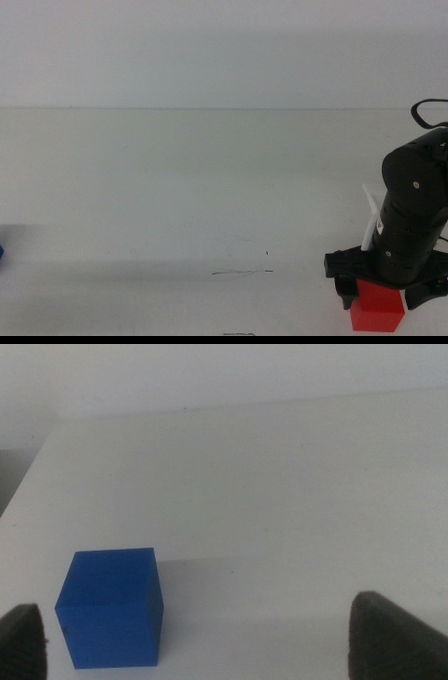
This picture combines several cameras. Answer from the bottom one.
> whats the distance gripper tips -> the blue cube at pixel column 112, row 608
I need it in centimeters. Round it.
14 centimeters
